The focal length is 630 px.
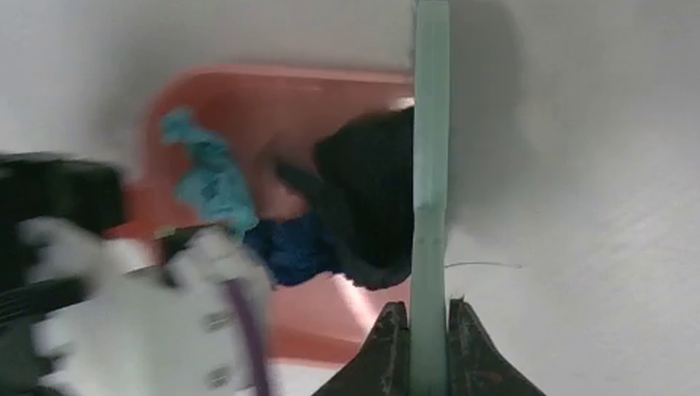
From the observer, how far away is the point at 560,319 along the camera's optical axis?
27.8 cm

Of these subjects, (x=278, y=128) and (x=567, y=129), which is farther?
(x=278, y=128)

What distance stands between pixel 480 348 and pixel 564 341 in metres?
0.194

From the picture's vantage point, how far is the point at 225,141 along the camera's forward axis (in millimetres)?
312

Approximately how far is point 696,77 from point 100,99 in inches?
11.11

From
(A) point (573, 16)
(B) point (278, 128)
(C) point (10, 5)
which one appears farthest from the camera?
(C) point (10, 5)

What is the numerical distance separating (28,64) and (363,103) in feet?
0.600

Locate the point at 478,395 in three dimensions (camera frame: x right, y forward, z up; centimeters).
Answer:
(1.8, 8.6, -2.8)

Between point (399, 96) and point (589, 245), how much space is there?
0.353ft

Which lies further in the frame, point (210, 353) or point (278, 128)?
point (278, 128)

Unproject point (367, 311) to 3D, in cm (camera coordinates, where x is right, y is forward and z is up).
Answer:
(0.8, 31.1, -5.6)

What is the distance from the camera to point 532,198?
0.270 meters

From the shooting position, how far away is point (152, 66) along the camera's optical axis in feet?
1.058

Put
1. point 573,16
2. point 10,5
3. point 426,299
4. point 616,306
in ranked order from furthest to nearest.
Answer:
point 10,5 → point 616,306 → point 573,16 → point 426,299

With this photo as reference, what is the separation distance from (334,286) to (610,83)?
162mm

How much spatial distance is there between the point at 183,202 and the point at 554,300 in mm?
184

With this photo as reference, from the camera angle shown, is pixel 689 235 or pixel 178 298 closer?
pixel 178 298

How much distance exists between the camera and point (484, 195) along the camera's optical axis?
0.278 m

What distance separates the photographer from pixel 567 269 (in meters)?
0.271

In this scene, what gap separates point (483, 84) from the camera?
0.875 ft

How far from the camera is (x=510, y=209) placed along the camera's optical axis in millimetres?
275

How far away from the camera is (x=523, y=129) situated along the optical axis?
26.5cm

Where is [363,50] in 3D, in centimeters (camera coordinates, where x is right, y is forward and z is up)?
(0.6, 28.2, 6.6)
